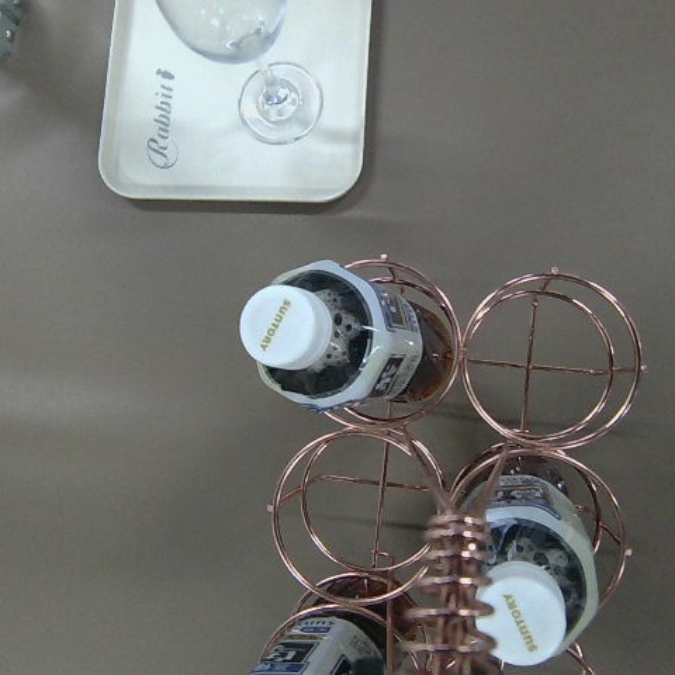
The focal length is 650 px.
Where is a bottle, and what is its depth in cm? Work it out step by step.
Position in the image: (377, 336)
Endpoints: (313, 409), (373, 285)
Size in pixels = √((373 − 313)² + (409 − 285)²) = 138 px
True size ≈ 6.5 cm
Distance from the camera = focal length × true size / size in pixels = 650 × 6.5 / 138 = 30.6 cm
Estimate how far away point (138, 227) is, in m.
0.540
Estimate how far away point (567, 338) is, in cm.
49.8
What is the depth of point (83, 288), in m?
0.538
